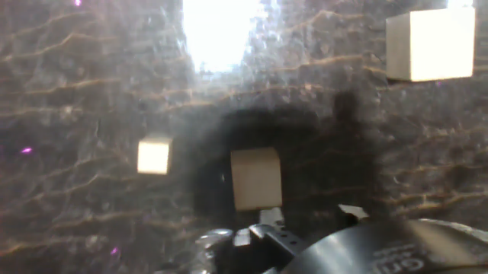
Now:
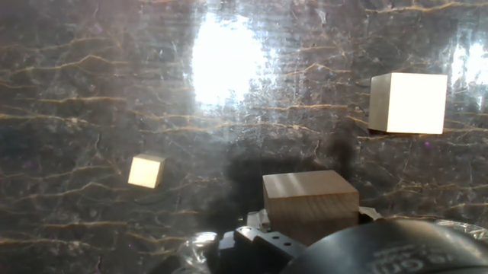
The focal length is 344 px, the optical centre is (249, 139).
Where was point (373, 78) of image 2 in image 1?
[387, 20]
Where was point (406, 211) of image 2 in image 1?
[432, 161]
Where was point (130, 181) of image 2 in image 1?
[139, 169]
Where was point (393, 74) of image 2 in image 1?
[411, 14]
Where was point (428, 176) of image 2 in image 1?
[453, 122]
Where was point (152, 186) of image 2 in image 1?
[164, 170]
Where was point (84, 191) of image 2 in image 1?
[92, 184]
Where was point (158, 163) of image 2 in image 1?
[166, 145]
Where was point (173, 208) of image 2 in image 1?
[189, 190]
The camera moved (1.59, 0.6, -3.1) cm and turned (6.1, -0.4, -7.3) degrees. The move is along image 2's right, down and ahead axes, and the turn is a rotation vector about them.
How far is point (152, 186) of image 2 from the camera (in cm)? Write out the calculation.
Same point in image 1: (164, 170)
Lens distortion: small
With the camera's turn undone = (164, 170) rotated by (-6.1, 0.4, 7.3) degrees = (160, 196)
Shift in y = 196 - 186 = 10 px
Pixels from centre = 196 - 139 = 57 px
Depth = (focal length * move down - pixels from centre * move ahead) / shift = (344 * 0.6 - 57 * (-3.1)) / 10 = (206.4 - (-176.7)) / 10 = 383.1 / 10 = 38.3 cm
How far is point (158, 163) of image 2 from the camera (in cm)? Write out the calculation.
Same point in image 1: (166, 145)
Lens distortion: small
With the camera's turn undone = (166, 145) rotated by (-6.1, 0.4, 7.3) degrees = (166, 171)
Shift in x = 166 - 158 = 8 px, too small to triangulate
Depth: about 38.0 cm
